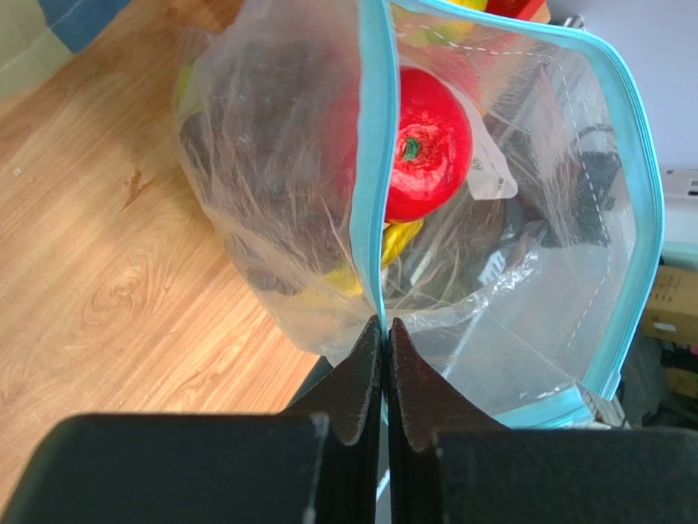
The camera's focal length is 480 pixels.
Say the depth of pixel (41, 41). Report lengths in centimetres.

It's 23.4 cm away.

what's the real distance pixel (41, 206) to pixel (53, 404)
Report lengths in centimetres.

Roughly 11.7 cm.

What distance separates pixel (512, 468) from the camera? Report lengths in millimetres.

31 mm from the camera.

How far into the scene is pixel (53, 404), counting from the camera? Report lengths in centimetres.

It's roughly 29.9 cm from the lens.

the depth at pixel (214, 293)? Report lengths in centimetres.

Close to 35.5 cm.

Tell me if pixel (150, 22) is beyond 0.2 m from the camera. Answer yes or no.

Yes

